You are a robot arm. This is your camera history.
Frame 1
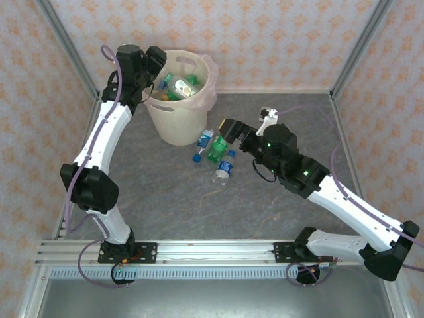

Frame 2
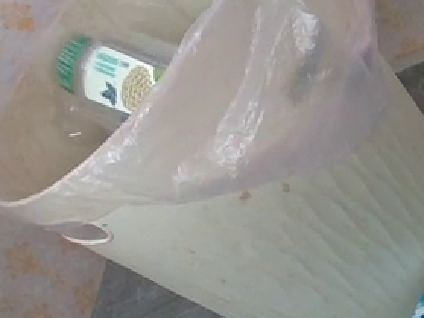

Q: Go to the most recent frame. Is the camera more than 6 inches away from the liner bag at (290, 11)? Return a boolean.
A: True
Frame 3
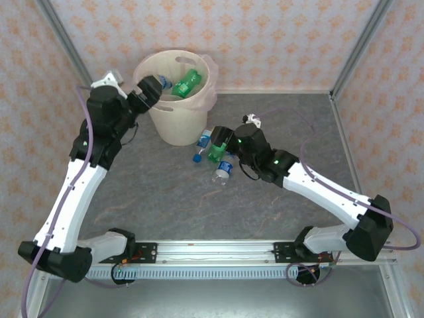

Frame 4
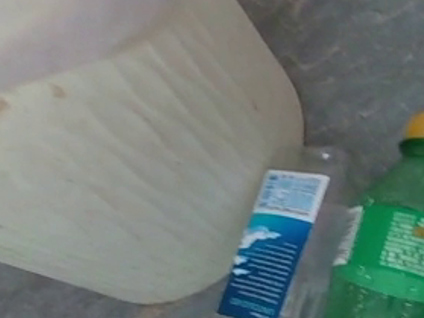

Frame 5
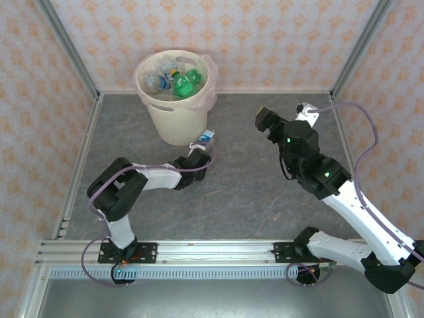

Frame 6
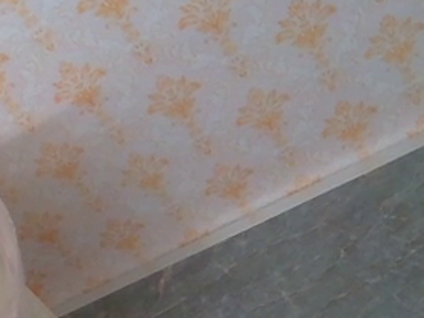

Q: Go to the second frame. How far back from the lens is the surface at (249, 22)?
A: Around 11.3 inches.
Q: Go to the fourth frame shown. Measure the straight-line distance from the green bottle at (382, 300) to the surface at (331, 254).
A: Around 1.8 inches.
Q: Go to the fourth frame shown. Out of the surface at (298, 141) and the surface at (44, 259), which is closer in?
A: The surface at (44, 259).
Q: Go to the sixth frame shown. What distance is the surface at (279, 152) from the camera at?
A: Around 26.0 inches.
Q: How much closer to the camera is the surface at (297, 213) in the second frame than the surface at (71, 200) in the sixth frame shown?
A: 12.1 inches.
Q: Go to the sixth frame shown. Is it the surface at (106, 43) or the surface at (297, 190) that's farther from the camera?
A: The surface at (297, 190).
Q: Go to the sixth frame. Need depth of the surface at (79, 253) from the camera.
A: Around 27.8 inches.
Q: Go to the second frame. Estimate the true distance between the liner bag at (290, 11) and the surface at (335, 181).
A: Around 4.5 inches.
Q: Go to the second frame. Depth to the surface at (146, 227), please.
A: Around 13.1 inches.
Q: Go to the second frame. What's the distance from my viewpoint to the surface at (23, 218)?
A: Around 13.6 inches.
